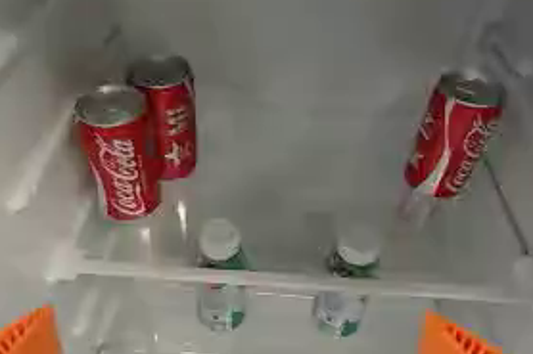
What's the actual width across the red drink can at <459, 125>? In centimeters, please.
5.4 cm
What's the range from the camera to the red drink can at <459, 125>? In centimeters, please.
37.1 cm
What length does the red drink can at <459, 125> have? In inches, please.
4.3 in
